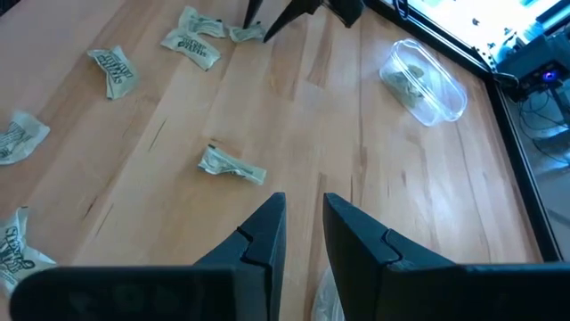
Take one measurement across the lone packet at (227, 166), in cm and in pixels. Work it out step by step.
Actual size ≈ 6.1 cm
Edge pixels: (202, 155), (262, 183)
Size in the image = √((262 − 202)² + (183 − 155)²) = 66 px
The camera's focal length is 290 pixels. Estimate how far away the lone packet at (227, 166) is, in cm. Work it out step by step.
Depth = focal length × actual size ÷ size in the image = 290 × 6.1 ÷ 66 = 26.8 cm
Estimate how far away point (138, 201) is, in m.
0.227
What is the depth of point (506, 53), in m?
3.307
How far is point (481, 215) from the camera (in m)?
0.420
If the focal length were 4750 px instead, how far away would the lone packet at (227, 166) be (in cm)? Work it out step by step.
Depth = focal length × actual size ÷ size in the image = 4750 × 6.1 ÷ 66 = 439.0 cm
